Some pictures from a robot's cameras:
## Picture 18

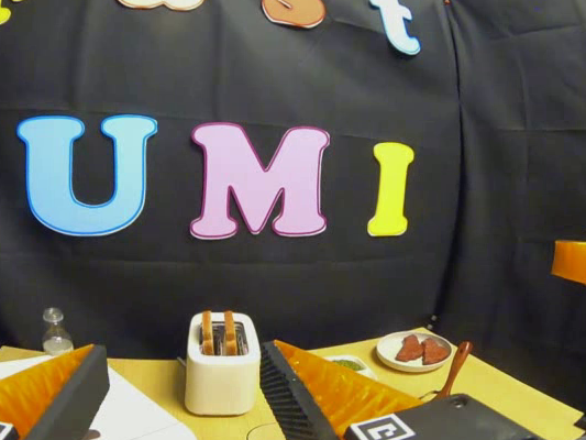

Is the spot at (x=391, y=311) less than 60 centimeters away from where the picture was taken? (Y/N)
N
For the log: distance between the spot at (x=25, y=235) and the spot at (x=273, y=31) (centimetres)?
83
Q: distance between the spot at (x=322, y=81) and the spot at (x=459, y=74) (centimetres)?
50
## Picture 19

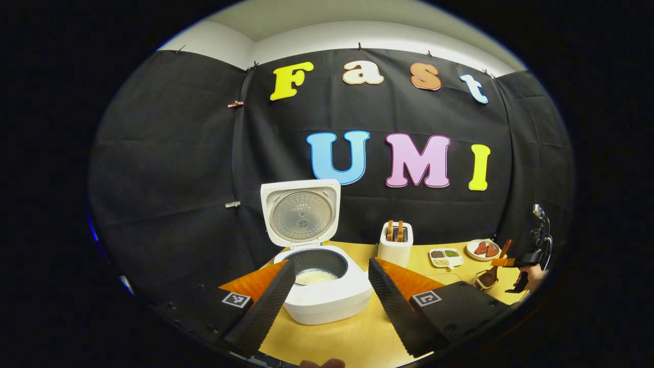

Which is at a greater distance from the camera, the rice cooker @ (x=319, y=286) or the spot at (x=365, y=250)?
spot at (x=365, y=250)
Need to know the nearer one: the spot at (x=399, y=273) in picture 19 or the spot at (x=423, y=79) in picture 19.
spot at (x=399, y=273) in picture 19
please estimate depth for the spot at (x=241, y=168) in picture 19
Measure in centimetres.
89
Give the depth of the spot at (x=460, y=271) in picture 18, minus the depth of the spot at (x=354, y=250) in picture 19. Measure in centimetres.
22
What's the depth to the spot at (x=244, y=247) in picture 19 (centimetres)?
92
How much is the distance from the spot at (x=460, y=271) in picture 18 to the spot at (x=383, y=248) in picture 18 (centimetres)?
27
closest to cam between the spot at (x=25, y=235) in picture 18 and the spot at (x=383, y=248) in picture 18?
spot at (x=25, y=235) in picture 18
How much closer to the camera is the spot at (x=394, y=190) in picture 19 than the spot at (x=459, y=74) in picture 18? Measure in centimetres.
18
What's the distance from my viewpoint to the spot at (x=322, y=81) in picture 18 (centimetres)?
84
